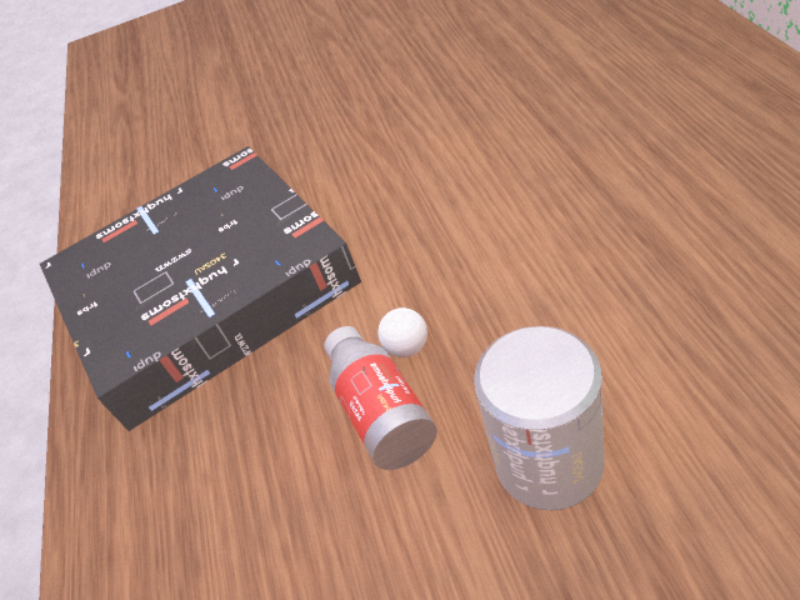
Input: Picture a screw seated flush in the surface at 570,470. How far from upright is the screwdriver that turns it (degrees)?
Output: approximately 90°
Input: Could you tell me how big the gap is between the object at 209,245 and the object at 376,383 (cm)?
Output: approximately 6.6 centimeters
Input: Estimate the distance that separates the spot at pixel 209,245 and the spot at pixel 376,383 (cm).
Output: approximately 24.0 centimeters
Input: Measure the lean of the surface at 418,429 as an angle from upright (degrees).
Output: approximately 0°
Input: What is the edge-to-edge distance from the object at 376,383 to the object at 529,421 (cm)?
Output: approximately 4.1 centimeters
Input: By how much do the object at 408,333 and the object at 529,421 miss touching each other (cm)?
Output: approximately 9.8 centimeters
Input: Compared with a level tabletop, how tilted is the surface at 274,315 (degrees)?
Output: approximately 90°
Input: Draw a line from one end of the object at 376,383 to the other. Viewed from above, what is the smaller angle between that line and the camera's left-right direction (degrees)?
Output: approximately 63°
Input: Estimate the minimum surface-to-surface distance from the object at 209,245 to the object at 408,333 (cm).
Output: approximately 7.2 centimeters
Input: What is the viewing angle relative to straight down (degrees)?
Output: approximately 44°
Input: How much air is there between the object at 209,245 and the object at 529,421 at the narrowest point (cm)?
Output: approximately 21.0 centimeters
